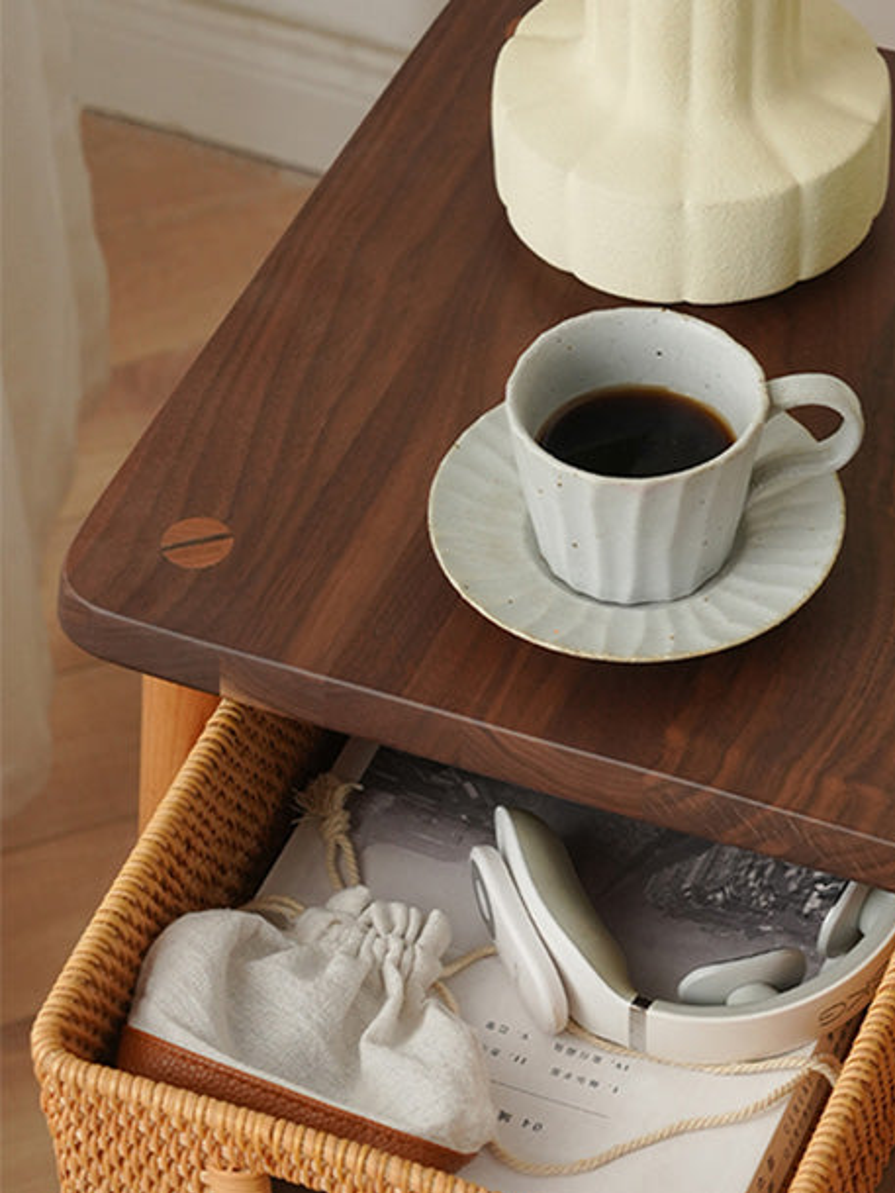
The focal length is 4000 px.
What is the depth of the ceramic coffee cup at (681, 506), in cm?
142.8
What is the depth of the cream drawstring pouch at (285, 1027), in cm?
146.0
